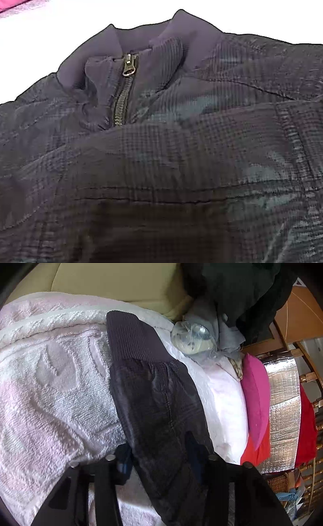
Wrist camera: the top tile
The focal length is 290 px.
- Pick the farther one: the dark checked quilted jacket seen at column 192, row 188 or the white-covered bed seen at column 310, row 2.
A) the dark checked quilted jacket
B) the white-covered bed
- B
- i need the depth for point column 56, row 51
A) 2 inches
B) 8 inches
C) 4 inches
D) 16 inches
- D
- What depth would a depth sensor at the camera report for point column 286, row 255?
A) 4 inches
B) 8 inches
- A
- what is distance between the dark checked quilted jacket seen at column 192, row 188 and the white-covered bed seen at column 310, row 2
A) 14 inches
B) 21 inches
- A
- What's the straight distance from point column 56, row 51 over to point column 287, row 200?
A) 6 inches
B) 25 inches
C) 16 inches
D) 10 inches
- C
